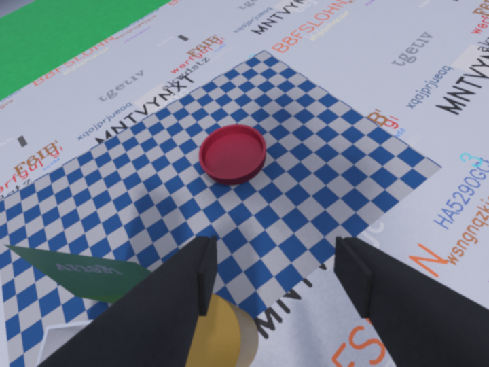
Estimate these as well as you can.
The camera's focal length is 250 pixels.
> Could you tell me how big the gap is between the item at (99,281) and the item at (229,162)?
~0.10 m
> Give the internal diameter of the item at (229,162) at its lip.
~0.06 m
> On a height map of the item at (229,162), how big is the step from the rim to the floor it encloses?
~0.01 m
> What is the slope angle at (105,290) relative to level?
~80 deg
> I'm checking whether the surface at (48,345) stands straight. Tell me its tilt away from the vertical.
~0 deg
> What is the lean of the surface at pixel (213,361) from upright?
~90 deg
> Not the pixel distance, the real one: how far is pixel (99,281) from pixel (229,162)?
~0.16 m
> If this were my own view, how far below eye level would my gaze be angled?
~58 deg
